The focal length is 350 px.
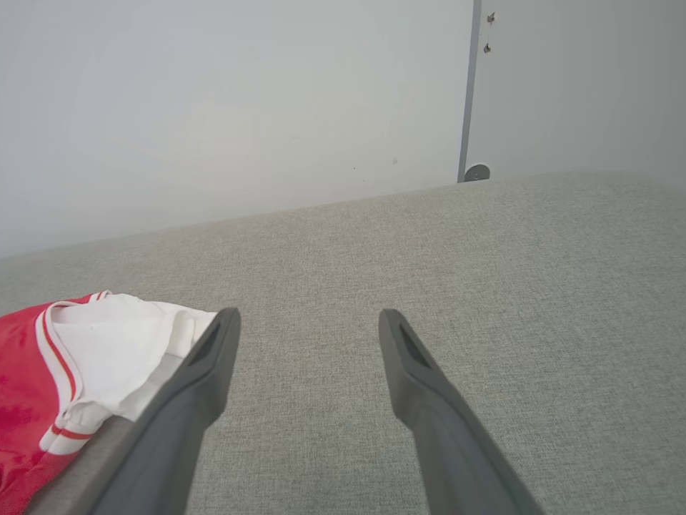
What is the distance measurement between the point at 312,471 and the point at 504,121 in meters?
0.604

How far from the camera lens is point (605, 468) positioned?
0.587 ft

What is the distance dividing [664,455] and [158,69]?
60.1cm

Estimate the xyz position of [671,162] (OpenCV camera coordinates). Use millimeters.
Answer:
(585, -169, 678)

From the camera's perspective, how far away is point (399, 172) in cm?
58.7

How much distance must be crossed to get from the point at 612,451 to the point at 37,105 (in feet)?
2.307

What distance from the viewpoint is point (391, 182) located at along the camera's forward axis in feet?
1.953

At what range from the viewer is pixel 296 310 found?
10.54 inches

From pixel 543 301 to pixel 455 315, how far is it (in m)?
0.061

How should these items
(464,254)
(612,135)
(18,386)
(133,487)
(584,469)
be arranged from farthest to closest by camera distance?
(612,135) → (464,254) → (18,386) → (584,469) → (133,487)

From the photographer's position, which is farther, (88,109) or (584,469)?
(88,109)

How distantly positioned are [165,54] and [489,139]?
0.513m

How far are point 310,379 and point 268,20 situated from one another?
443mm

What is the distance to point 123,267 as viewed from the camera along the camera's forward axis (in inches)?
13.57

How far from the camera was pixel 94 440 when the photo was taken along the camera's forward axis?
20.2cm

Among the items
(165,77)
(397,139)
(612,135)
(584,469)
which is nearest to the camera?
(584,469)

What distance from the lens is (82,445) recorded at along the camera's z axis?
0.190m

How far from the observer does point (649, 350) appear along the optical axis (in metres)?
0.224

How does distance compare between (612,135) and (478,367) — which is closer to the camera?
(478,367)

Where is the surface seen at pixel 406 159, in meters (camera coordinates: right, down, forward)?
(0.098, -0.153, 0.575)

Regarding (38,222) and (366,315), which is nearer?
(366,315)

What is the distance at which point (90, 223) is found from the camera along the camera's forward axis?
58.1 cm

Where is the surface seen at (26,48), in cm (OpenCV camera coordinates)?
(-41.6, -27.7, 41.5)
